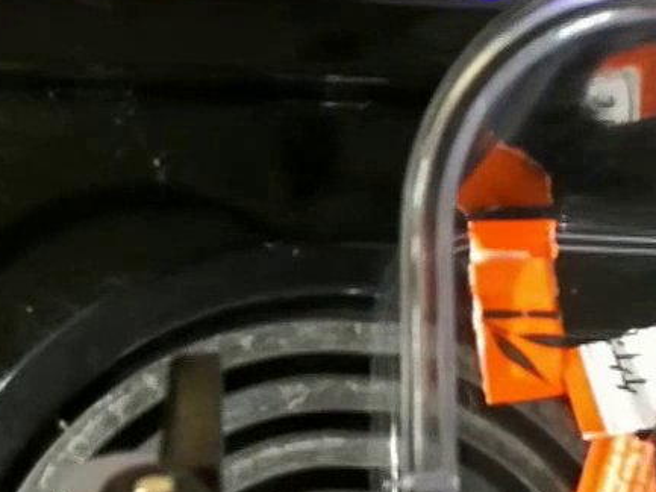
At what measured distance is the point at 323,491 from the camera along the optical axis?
8.87 inches

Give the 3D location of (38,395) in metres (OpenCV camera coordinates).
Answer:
(-0.061, 0.031, 0.228)

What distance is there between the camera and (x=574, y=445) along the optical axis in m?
0.231

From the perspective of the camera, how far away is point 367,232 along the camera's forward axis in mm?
248

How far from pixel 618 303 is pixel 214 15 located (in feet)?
0.356

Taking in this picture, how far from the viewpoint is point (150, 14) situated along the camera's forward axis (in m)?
0.249

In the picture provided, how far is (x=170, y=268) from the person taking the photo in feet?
0.789

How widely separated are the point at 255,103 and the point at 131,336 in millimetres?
60

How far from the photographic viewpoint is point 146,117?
247mm

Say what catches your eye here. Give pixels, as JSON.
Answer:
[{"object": "clear bowl", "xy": [421, 294]}, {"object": "paper scraps", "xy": [617, 489]}]

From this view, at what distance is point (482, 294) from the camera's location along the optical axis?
227 millimetres

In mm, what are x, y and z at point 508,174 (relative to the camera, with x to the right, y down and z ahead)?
(36, -14, 229)

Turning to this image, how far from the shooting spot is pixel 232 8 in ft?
0.827

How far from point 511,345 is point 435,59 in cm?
7.0
